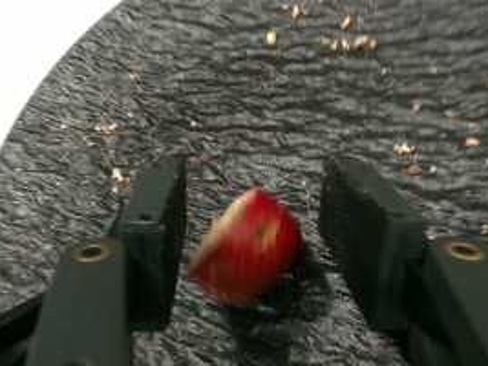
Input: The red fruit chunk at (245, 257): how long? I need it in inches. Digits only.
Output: 1.0
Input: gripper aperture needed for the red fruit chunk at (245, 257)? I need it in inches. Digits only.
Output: 0.7
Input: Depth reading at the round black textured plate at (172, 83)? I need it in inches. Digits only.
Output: 6.4
